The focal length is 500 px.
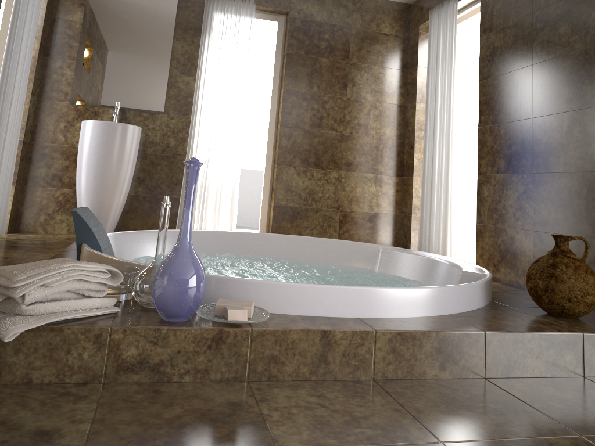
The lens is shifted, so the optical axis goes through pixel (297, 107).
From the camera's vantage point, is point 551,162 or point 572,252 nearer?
point 572,252

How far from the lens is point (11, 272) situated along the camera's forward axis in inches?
45.0

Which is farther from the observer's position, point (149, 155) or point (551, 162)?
point (149, 155)

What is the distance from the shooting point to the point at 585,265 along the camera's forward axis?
170 centimetres

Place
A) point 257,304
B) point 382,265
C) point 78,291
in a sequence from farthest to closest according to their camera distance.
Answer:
point 382,265 > point 257,304 > point 78,291

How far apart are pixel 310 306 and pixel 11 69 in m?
2.75

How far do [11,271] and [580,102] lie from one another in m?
2.90

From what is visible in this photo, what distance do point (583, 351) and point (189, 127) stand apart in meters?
3.50

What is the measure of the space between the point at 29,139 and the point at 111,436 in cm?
368

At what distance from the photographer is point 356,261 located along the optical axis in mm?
2947

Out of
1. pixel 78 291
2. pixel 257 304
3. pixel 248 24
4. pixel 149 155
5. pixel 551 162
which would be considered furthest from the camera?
pixel 248 24

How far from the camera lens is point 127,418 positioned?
0.98m

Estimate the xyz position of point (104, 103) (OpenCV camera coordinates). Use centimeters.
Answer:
(-165, -4, 428)

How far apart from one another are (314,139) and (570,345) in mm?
3333

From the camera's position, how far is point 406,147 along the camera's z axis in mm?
4913

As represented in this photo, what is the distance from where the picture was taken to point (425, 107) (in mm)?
4539

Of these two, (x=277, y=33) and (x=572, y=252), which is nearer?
(x=572, y=252)

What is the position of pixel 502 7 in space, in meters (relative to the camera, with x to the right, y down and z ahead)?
(1.51, -0.74, 3.70)

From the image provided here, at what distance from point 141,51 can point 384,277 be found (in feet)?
9.56

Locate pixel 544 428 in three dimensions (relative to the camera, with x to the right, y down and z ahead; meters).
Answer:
(0.54, 0.70, 1.09)

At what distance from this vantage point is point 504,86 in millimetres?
3567

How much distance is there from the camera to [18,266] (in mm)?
1312

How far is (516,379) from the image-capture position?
4.60 ft
